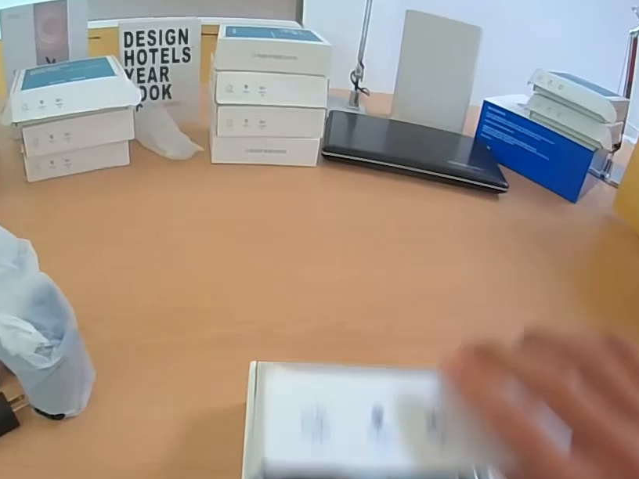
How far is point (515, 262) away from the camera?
662mm

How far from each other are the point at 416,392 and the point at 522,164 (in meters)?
0.87

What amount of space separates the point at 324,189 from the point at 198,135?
0.31 m

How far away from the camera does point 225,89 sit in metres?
0.70

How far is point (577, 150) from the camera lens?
838 millimetres

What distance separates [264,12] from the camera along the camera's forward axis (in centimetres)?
240.1

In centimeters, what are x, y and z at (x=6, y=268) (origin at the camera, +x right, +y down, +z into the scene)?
(-23.9, 1.6, 31.2)

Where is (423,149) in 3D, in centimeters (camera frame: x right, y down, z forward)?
(24.9, -21.6, 110.8)

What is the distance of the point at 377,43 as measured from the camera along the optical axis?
114.86 inches

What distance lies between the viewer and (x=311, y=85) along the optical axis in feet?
2.38

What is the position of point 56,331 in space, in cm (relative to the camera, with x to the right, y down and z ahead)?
(-18.2, 6.1, 29.3)

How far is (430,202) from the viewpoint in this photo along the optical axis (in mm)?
760

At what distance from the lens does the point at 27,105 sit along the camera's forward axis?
569 mm

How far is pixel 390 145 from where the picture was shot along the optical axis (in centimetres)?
114.0
